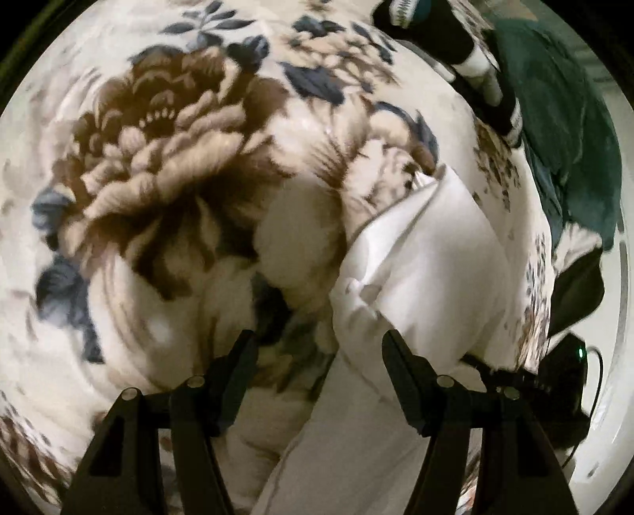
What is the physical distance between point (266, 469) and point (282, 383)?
75 millimetres

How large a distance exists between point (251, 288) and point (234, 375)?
0.056m

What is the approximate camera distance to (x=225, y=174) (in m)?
0.119

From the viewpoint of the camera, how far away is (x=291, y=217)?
139 millimetres

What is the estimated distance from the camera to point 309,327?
147 mm

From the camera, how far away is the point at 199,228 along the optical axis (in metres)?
0.115

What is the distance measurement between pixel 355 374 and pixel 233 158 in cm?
15.8

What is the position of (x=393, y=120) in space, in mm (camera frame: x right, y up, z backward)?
(70, 134, -170)

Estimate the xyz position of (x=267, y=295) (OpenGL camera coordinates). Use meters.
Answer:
(-0.026, -0.011, -0.135)

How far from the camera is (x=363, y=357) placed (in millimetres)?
148

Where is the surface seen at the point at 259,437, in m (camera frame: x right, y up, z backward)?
(-0.035, -0.105, -0.131)

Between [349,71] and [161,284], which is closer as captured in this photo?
[161,284]

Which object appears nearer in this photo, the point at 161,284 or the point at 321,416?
the point at 161,284

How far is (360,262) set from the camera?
0.151 metres

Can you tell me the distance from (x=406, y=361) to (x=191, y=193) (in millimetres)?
130

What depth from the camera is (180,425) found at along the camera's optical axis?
0.053 m

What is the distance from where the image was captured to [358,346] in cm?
14.7

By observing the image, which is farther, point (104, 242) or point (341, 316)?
point (341, 316)

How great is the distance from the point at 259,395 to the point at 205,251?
0.090 metres

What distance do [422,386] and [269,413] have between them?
102 mm

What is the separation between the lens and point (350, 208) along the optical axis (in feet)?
0.511
